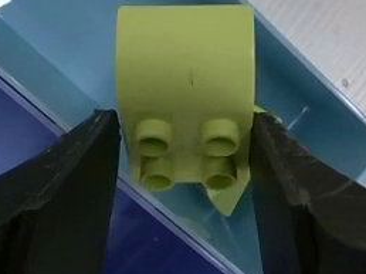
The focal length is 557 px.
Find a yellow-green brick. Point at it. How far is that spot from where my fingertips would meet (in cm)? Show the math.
Where the fingertips would meet: pixel (179, 123), depth ≈ 14.9 cm
Yellow-green brick: pixel (186, 87), depth ≈ 12.7 cm
Forward = object depth − fingertip depth = 12.7 − 14.9 = -2.2 cm
Right of the fingertips ≈ 0.2 cm
Down from the fingertips ≈ -1.1 cm
Total distance = √(forward² + right² + down²) = √((-2.2)² + 0.2² + (-1.1)²) = 2.5 cm
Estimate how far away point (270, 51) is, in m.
0.23
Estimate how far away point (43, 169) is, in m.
0.10
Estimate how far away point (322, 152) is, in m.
0.23
